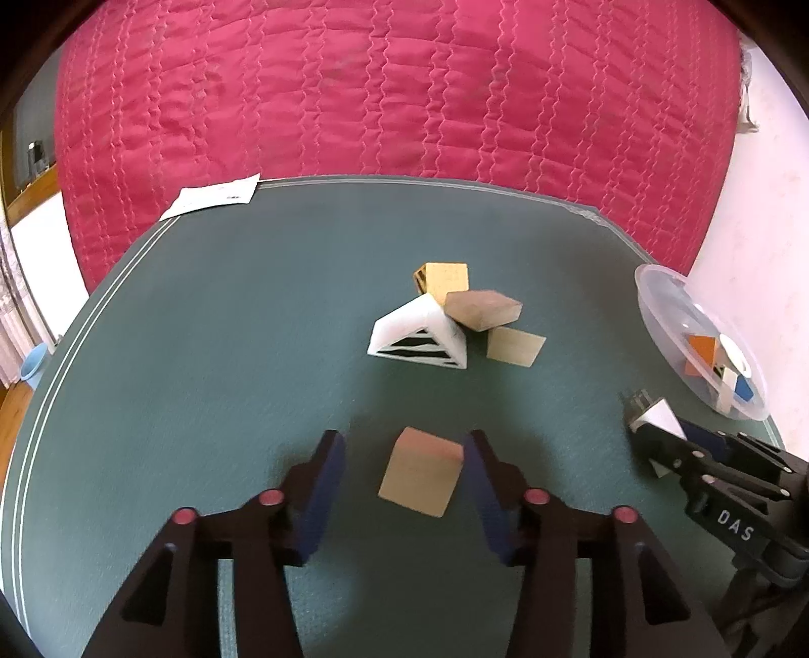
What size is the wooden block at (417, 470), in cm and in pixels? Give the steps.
True size ≈ 3.2 cm
Endpoints: (389, 461), (456, 484)
Apparent size = √((456 - 389)² + (484 - 461)²) = 71 px
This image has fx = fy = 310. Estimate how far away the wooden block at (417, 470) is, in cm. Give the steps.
Depth = focal length × true size / apparent size = 310 × 3.2 / 71 = 14.0 cm
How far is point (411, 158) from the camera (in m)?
0.445
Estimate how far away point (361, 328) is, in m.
0.199
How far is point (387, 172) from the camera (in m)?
0.458
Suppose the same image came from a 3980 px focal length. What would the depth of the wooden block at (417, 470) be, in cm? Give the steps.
Depth = focal length × true size / apparent size = 3980 × 3.2 / 71 = 179.4 cm
